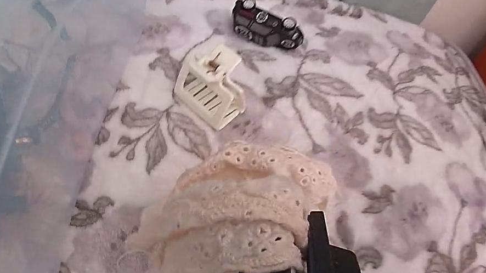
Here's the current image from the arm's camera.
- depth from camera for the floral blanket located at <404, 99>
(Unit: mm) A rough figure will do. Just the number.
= 321
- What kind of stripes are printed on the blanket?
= The blanket isn't striped; it has a print of flowers and leaves.
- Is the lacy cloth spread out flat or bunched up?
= The lacy cloth is bunched up in folds.
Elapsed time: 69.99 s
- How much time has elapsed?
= The elapsed time is 69.99 s.
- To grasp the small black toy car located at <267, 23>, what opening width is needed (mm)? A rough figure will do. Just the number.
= 32
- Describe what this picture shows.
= A black toy car, a cream-colored slatted plastic piece and a pale lacy cloth lie on a floral blanket, with a dark gripper part at the bottom edge.
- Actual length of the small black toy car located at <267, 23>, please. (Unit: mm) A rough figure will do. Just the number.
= 71
